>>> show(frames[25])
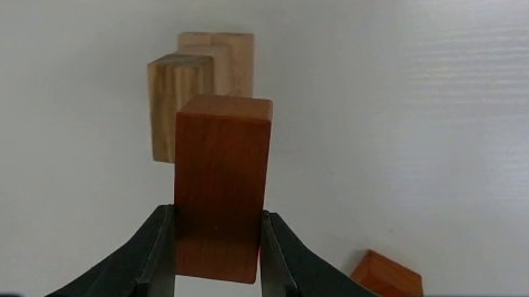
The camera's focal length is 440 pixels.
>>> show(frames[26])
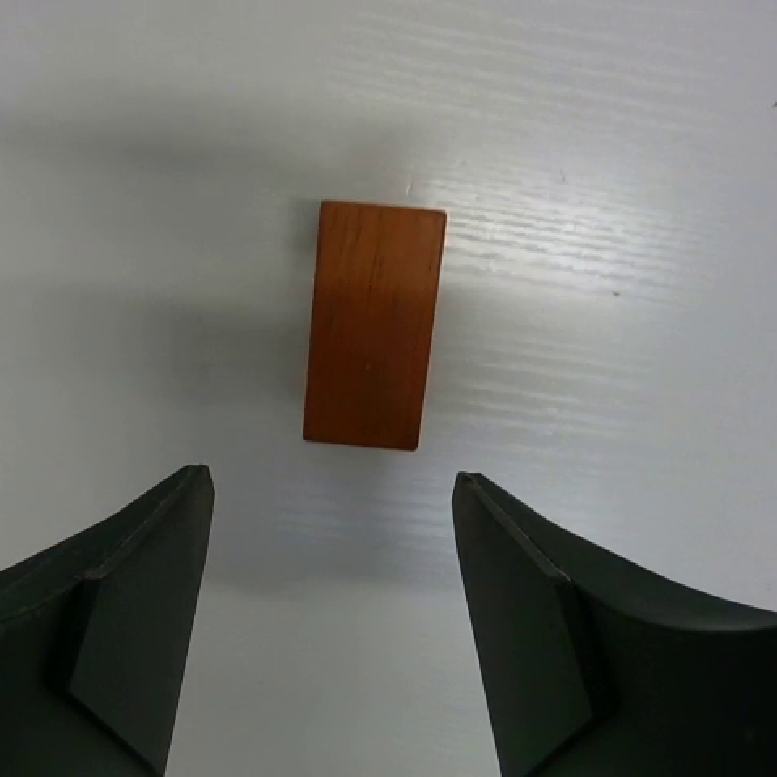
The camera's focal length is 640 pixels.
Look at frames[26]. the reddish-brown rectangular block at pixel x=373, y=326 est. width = 2.9 cm.
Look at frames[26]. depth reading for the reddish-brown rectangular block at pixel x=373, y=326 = 15.0 cm.
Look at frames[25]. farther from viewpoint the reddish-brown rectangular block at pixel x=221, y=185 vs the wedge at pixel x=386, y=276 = The wedge.
